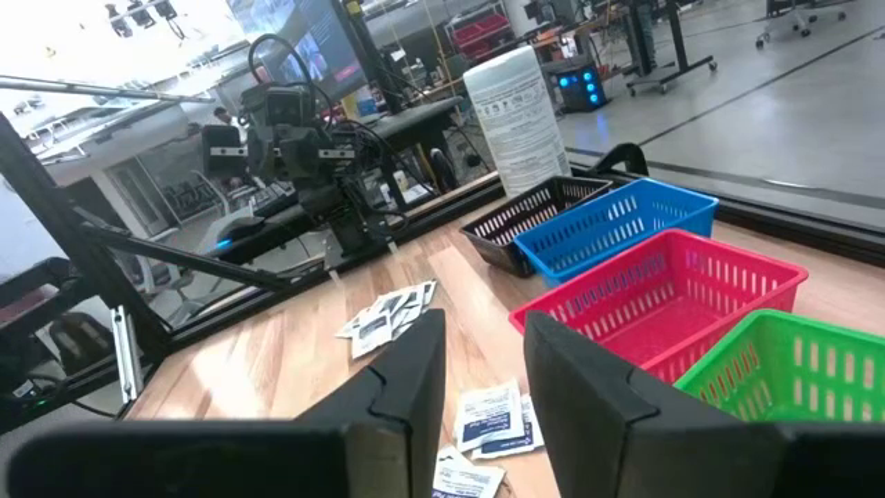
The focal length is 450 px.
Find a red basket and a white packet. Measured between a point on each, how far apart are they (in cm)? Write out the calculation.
Red basket: at (661, 299), depth ≈ 35.7 cm
White packet: at (490, 410), depth ≈ 33.1 cm
Offset across the image ≈ 16.1 cm
Depth offset = 35.7 - 33.1 = 2.6 cm
Straight-line distance = sqrt(offset across the image^2 + depth offset^2) = sqrt(16.1^2 + 2.6^2) = 16.3 cm
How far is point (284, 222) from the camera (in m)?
1.023
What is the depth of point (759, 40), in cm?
420.8
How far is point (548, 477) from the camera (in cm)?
26.5
